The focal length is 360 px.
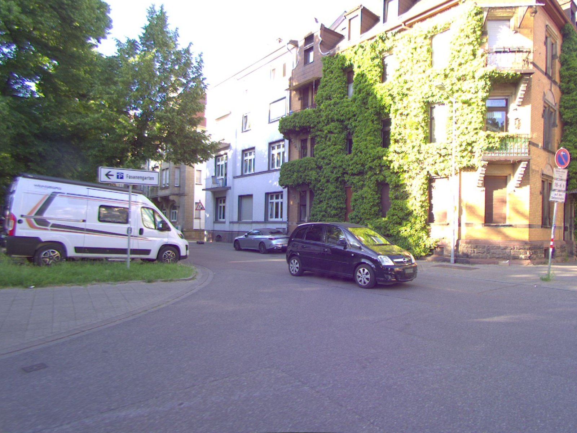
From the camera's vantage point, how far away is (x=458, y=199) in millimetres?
15476

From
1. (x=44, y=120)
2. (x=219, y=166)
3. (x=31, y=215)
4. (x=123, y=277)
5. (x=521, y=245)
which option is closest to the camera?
(x=123, y=277)

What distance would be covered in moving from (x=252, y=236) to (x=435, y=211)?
10.5 metres

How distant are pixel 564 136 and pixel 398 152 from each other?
8451 mm

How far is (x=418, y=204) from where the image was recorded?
54.8 ft

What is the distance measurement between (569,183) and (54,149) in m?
25.4

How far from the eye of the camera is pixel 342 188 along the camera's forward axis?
2114cm

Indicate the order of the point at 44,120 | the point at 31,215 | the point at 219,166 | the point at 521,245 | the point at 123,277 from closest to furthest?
the point at 123,277, the point at 31,215, the point at 521,245, the point at 44,120, the point at 219,166

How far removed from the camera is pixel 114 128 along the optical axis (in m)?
14.9

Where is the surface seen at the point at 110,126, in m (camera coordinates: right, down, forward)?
(-7.81, -3.83, 16.00)

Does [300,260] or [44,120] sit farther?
[44,120]

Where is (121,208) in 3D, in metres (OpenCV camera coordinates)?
(-5.43, -0.26, 11.80)

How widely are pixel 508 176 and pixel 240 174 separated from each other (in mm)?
20046

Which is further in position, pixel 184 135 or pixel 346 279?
pixel 184 135

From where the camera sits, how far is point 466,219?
15329mm

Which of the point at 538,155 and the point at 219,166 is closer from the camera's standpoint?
the point at 538,155

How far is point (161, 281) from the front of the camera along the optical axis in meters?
9.10

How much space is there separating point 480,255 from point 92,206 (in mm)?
15073

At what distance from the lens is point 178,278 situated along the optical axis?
971 cm

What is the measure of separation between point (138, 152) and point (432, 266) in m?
13.1

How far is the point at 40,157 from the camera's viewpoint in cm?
1698

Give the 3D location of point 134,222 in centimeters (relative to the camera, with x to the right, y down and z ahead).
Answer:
(-508, 19, 1197)

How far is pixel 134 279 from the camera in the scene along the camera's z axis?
9.33 m
